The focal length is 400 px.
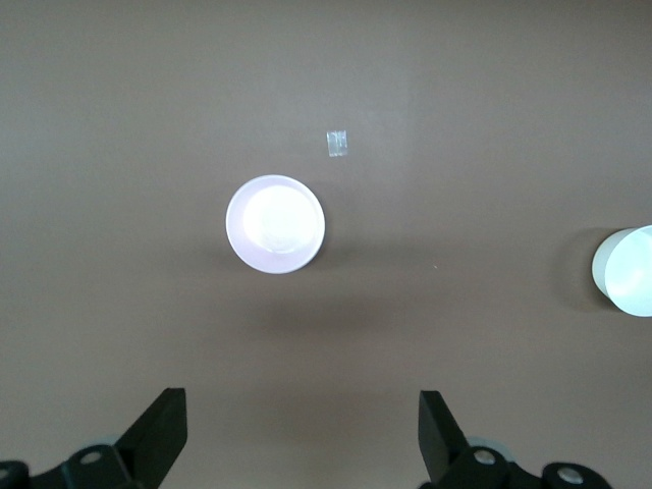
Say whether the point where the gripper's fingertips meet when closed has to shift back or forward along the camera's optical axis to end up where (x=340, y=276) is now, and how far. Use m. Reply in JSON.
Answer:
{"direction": "forward", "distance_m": 0.370}

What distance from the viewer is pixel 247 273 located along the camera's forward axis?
53.3 cm

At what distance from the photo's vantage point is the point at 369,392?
0.563m

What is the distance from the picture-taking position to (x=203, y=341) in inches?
21.62

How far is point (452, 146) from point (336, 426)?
0.422 meters

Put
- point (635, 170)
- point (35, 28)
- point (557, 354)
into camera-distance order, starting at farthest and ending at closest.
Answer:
point (557, 354)
point (635, 170)
point (35, 28)

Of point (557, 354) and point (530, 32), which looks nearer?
point (530, 32)

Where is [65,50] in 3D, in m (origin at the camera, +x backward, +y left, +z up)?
(-0.481, 0.324, 0.244)

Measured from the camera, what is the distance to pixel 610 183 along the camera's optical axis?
51.2 centimetres

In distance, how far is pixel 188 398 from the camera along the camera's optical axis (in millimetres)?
564

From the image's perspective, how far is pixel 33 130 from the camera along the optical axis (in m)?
0.498

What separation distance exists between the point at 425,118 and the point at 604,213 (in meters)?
0.272

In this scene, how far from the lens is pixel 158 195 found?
1.684 ft

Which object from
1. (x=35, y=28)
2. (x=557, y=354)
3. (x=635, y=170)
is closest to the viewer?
(x=35, y=28)

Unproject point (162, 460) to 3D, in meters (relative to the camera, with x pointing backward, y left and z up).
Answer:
(-0.129, 0.055, -0.070)

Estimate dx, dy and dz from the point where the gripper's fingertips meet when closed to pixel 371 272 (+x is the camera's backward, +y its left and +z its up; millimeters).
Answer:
(-368, -67, 31)

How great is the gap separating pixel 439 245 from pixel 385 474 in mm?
353

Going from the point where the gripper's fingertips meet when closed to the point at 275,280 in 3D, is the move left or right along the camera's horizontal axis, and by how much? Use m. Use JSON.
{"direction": "left", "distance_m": 0.062}

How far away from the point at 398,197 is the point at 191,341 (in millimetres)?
347

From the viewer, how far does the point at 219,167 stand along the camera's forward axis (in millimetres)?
508

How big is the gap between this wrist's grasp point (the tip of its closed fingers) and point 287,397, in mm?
431

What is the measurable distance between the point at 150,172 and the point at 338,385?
0.386 meters

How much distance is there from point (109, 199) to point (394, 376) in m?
0.455

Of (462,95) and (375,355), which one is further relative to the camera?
(375,355)

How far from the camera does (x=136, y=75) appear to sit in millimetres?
487

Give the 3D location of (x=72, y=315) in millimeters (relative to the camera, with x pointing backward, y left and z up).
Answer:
(-541, 355, -92)

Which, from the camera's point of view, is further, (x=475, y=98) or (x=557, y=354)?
(x=557, y=354)
